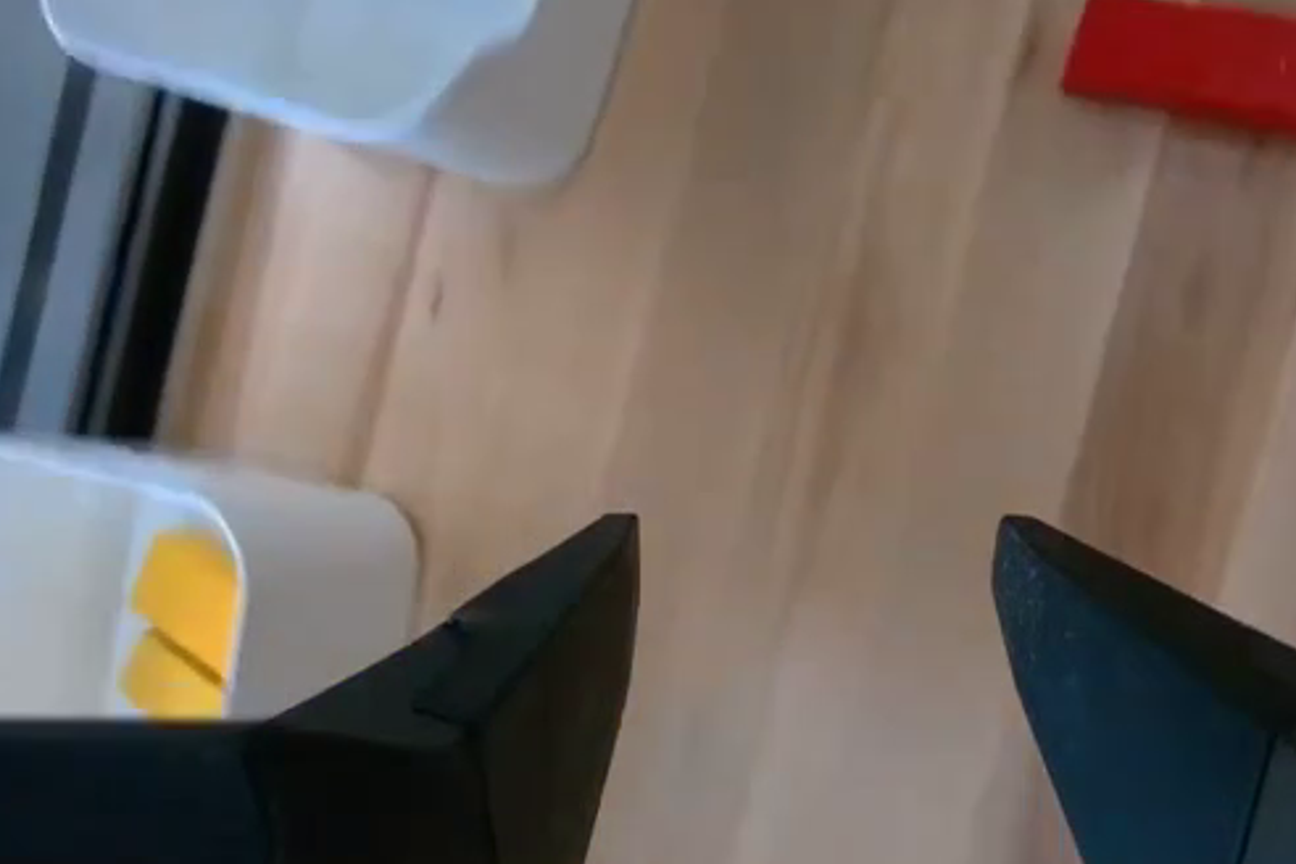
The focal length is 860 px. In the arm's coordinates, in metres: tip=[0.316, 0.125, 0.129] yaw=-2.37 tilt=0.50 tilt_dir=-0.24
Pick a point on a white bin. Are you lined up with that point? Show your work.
White bin: pixel (422, 46)
Going straight down, the gripper lands at: (930, 511)
Error right in the picture ≈ -0.168 m
Error up in the picture ≈ 0.158 m
Picture right, in the arm's axes = (cos(yaw), sin(yaw)) = (cos(-2.37), sin(-2.37)) = (-0.717, -0.697)
Picture up, in the arm's axes = (-sin(yaw), cos(yaw)) = (0.697, -0.717)
Move = error right · picture right + error up · picture up = -0.168 · (-0.717, -0.697) + 0.158 · (0.697, -0.717) = (0.231, 0.004) m
New position = tip + move = (0.316, 0.125) + (0.231, 0.004) = (0.547, 0.129) m
Length of the move = √(0.231² + 0.004²) = 0.231 m
Lined up (within 0.02 m)? 0.231 ≥ 0.02, so no
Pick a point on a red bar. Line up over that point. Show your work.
Red bar: pixel (1265, 72)
Going straight down, the gripper lands at: (930, 511)
Error right in the picture ≈ 0.087 m
Error up in the picture ≈ 0.112 m
Picture right, in the arm's axes = (cos(yaw), sin(yaw)) = (cos(-2.37), sin(-2.37)) = (-0.717, -0.697)
Picture up, in the arm's axes = (-sin(yaw), cos(yaw)) = (0.697, -0.717)
Move = error right · picture right + error up · picture up = 0.087 · (-0.717, -0.697) + 0.112 · (0.697, -0.717) = (0.016, -0.141) m
New position = tip + move = (0.316, 0.125) + (0.016, -0.141) = (0.332, -0.016) m
Length of the move = √(0.016² + (-0.141)²) = 0.142 m
Already lined up (within 0.02 m)? 0.142 ≥ 0.02, so no
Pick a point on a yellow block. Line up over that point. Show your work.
Yellow block: pixel (188, 575)
Going straight down, the gripper lands at: (930, 511)
Error right in the picture ≈ -0.254 m
Error up in the picture ≈ -0.025 m
Picture right, in the arm's axes = (cos(yaw), sin(yaw)) = (cos(-2.37), sin(-2.37)) = (-0.717, -0.697)
Picture up, in the arm's axes = (-sin(yaw), cos(yaw)) = (0.697, -0.717)
Move = error right · picture right + error up · picture up = -0.254 · (-0.717, -0.697) + (-0.025) · (0.697, -0.717) = (0.165, 0.195) m
New position = tip + move = (0.316, 0.125) + (0.165, 0.195) = (0.481, 0.320) m
Length of the move = √(0.165² + 0.195²) = 0.255 m
Already lined up (within 0.02 m)? 0.255 ≥ 0.02, so no
